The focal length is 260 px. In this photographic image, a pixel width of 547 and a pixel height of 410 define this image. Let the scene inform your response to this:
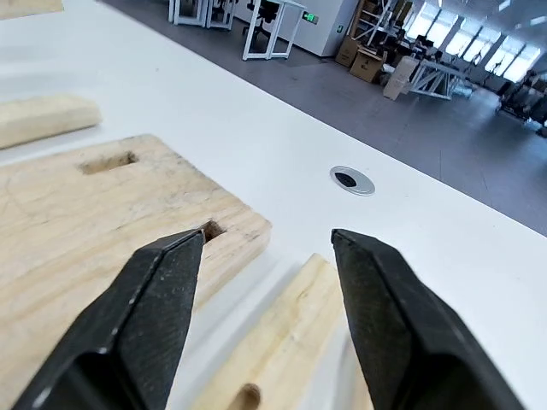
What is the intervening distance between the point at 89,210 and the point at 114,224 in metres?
0.02

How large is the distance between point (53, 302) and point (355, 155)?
0.36 m

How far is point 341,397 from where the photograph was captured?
0.456ft

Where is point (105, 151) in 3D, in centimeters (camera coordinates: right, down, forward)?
(-11.9, -5.1, 18.9)

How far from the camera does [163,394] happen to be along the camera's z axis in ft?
0.22

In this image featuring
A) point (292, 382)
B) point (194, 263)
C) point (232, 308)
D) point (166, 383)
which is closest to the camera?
point (166, 383)

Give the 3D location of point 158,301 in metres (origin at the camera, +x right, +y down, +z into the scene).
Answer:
(-0.028, 0.020, 0.066)

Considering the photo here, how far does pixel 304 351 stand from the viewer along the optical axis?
0.13 meters

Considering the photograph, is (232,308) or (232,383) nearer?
(232,383)

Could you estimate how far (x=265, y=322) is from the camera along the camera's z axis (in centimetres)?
13.7

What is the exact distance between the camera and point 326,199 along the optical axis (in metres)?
0.27

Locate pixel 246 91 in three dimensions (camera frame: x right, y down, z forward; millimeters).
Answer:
(-39, -214, 430)

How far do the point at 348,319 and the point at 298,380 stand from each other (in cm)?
5.5

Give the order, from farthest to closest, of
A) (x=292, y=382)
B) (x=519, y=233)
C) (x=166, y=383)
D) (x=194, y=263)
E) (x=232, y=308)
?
(x=519, y=233) > (x=232, y=308) > (x=292, y=382) > (x=194, y=263) > (x=166, y=383)

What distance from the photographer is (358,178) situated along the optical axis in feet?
1.06

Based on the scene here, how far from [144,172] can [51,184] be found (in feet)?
0.17

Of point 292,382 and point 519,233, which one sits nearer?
point 292,382

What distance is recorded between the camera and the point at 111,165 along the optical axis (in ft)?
0.62

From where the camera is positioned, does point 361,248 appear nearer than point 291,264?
Yes

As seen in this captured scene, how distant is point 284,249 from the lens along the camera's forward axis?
0.20 metres

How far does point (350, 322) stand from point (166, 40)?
0.60m

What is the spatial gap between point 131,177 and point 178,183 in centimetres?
3.0

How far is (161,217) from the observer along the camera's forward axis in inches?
6.32
